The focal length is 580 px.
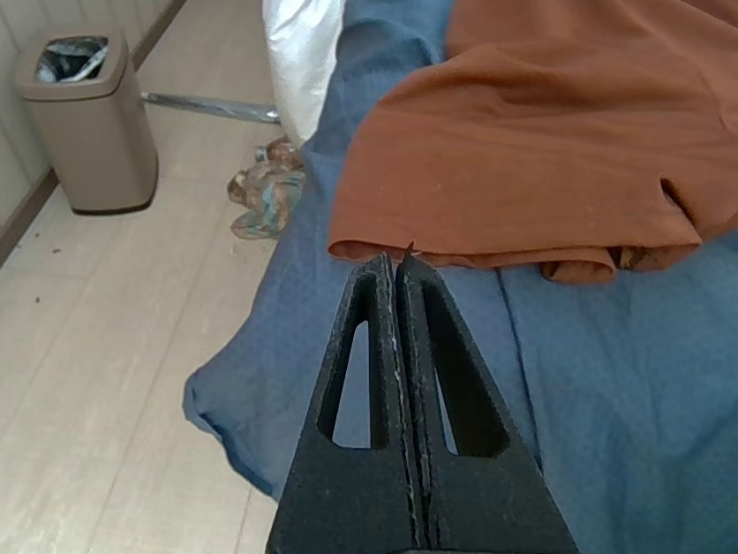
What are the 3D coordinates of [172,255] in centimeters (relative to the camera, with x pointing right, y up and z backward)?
(-41.5, 4.4, -119.0)

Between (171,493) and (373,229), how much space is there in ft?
2.258

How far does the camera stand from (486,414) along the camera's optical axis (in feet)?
0.318

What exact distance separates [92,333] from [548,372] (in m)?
0.939

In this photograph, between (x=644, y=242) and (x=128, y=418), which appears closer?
(x=644, y=242)

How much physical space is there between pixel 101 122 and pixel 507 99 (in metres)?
0.870

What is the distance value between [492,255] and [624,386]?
0.373 feet

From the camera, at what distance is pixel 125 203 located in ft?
3.975

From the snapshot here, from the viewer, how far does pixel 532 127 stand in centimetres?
39.5

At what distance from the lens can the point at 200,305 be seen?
43.56 inches

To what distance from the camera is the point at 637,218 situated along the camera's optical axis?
36.0 centimetres

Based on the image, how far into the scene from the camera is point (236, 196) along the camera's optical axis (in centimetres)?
127.0

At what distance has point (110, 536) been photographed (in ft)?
2.682

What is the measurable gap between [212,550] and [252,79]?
1.175 metres

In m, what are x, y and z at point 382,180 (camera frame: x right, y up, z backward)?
(0.008, 0.063, -0.381)

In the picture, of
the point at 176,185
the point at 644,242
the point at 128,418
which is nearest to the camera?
the point at 644,242

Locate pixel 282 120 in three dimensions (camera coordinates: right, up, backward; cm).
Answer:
(-16.7, 29.8, -109.4)

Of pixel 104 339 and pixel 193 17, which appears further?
pixel 193 17

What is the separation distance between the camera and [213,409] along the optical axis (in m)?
0.412

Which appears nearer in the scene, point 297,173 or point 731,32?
point 731,32

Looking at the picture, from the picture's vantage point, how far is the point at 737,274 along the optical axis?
0.380m

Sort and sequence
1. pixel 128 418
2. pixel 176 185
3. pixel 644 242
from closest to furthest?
pixel 644 242 → pixel 128 418 → pixel 176 185

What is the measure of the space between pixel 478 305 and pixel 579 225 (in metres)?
0.078
